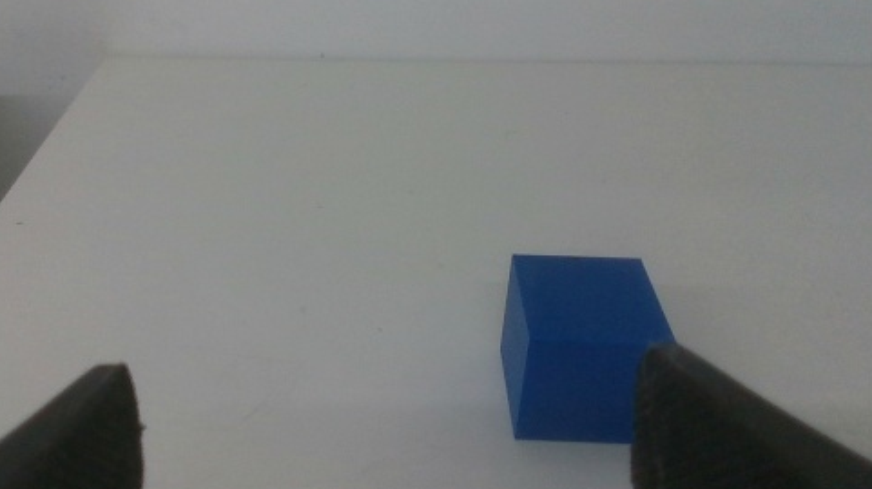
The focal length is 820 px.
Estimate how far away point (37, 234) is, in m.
0.431
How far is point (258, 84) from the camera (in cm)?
59.8
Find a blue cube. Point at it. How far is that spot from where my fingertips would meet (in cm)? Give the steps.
Where the fingertips would meet: pixel (395, 418), depth: about 11.9 cm
Blue cube: pixel (584, 345), depth: about 28.2 cm
Forward = object depth - fingertip depth = 28.2 - 11.9 = 16.3 cm
Right of the fingertips: about 7.0 cm
Down from the fingertips: about 1.7 cm
Straight-line distance = sqrt(forward^2 + right^2 + down^2) = sqrt(16.3^2 + 7.0^2 + 1.7^2) = 17.8 cm
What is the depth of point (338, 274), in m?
0.400
